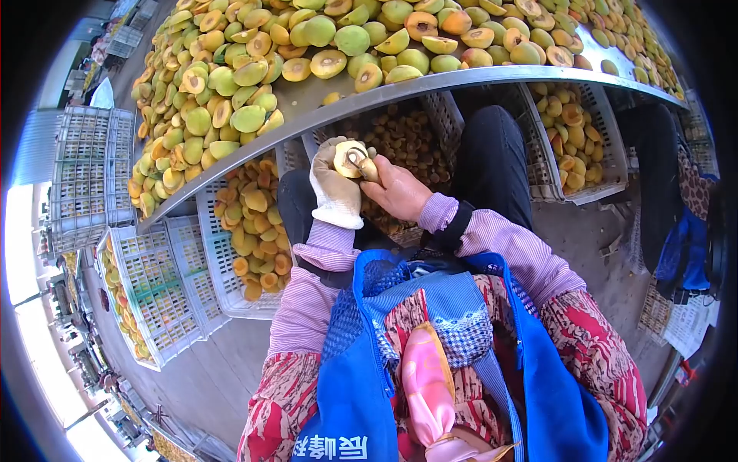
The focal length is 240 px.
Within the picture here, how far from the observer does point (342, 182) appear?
0.32m

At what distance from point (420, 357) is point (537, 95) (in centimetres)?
67.4

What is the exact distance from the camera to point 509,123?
0.27m

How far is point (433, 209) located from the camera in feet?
0.90

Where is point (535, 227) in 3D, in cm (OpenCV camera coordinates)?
(61.1, -4.2, 69.5)

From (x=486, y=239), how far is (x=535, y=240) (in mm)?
74

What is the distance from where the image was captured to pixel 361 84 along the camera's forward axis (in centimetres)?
32.3

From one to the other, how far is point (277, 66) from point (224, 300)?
70.3cm

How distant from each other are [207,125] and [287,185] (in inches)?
10.25

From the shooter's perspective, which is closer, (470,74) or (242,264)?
(470,74)

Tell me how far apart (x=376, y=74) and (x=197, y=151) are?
0.39 m

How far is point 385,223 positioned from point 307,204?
440 mm

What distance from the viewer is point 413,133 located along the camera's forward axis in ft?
2.27

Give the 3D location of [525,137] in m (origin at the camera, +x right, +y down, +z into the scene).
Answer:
(0.444, -0.285, 0.505)

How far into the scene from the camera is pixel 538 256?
0.23m

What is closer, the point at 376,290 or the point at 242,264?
the point at 376,290

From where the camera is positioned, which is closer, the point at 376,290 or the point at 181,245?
the point at 376,290

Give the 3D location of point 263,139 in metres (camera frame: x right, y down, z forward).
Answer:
(-0.174, -0.168, 0.345)

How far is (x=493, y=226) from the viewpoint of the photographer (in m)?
0.25

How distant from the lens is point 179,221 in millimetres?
731

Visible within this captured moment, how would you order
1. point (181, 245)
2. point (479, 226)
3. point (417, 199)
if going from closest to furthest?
point (479, 226)
point (417, 199)
point (181, 245)

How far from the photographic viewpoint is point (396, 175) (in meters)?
0.30

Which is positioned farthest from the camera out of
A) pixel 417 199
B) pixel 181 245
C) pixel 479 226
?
pixel 181 245
